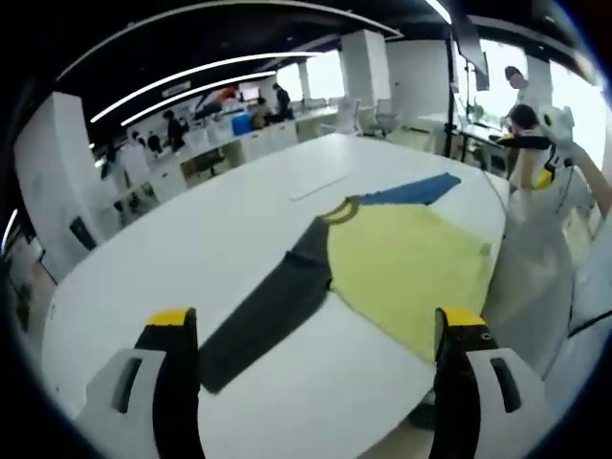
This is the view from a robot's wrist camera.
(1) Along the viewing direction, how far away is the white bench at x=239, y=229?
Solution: 54.8 centimeters
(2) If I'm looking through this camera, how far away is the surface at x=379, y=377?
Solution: 21.2 centimeters
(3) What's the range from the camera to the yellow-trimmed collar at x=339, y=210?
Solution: 55.0 centimeters
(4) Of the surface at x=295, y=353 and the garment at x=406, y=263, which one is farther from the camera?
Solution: the garment at x=406, y=263
